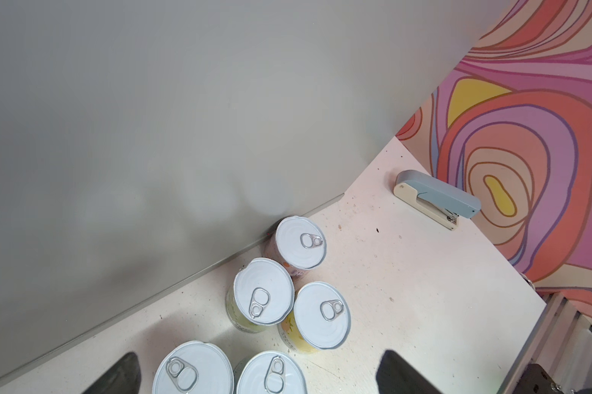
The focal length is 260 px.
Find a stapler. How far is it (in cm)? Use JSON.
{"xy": [432, 196], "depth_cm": 49.5}
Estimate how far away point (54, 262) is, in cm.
15.0
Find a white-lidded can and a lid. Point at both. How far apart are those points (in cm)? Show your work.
White-lidded can: at (295, 247), depth ≈ 33.8 cm
Lid: at (194, 376), depth ≈ 24.3 cm
Gap across the image ≈ 15.4 cm
Depth gap = 33.8 - 24.3 = 9.5 cm
Straight-line distance = √(gap across the image² + depth gap²) = √(15.4² + 9.5²) = 18.1 cm
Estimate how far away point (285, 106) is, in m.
0.157
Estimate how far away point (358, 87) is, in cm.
19.0
